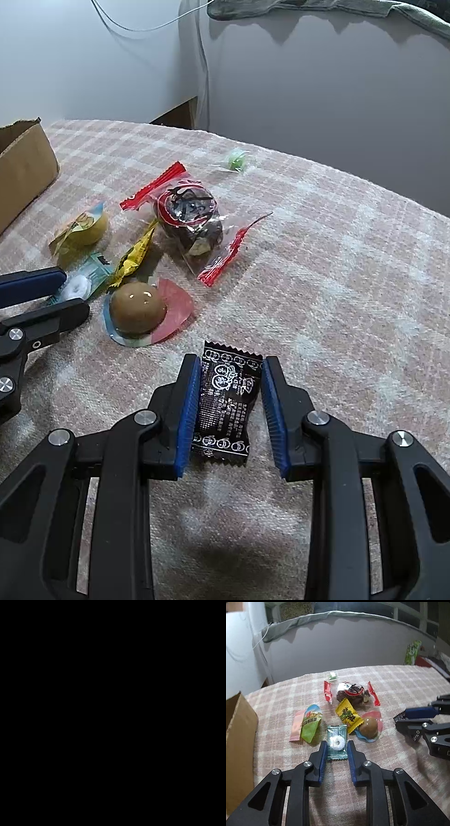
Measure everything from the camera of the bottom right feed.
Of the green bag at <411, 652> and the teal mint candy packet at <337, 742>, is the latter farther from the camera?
no
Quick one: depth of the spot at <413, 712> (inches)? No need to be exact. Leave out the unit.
5
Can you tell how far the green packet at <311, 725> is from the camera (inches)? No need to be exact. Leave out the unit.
5
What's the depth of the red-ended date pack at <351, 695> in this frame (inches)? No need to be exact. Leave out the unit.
6
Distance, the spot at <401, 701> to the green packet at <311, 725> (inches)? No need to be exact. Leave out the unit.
6
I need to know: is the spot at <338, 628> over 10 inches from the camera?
yes
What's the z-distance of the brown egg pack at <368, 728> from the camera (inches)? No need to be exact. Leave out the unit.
5
